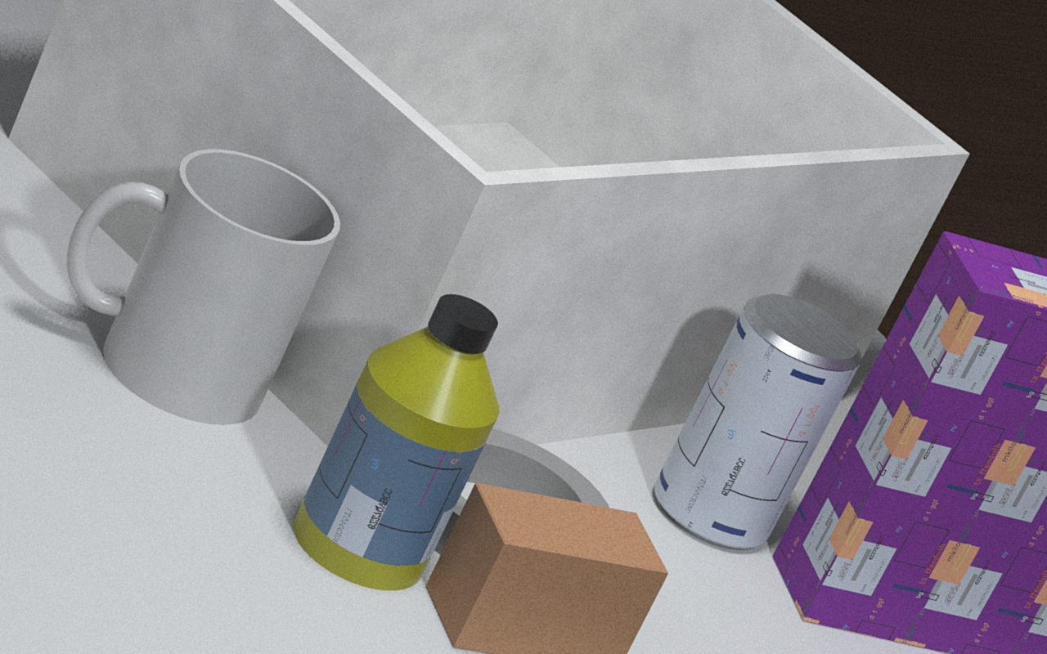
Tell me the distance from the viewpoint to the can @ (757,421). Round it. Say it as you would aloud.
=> One hundred ninety-five centimetres.
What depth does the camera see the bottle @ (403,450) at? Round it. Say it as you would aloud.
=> One hundred seventy-eight centimetres.
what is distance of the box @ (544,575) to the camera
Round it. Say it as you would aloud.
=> One hundred seventy-nine centimetres.
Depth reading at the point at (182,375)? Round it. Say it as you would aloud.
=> One hundred eighty-seven centimetres.
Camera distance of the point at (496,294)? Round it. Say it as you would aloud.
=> One hundred eighty-nine centimetres.
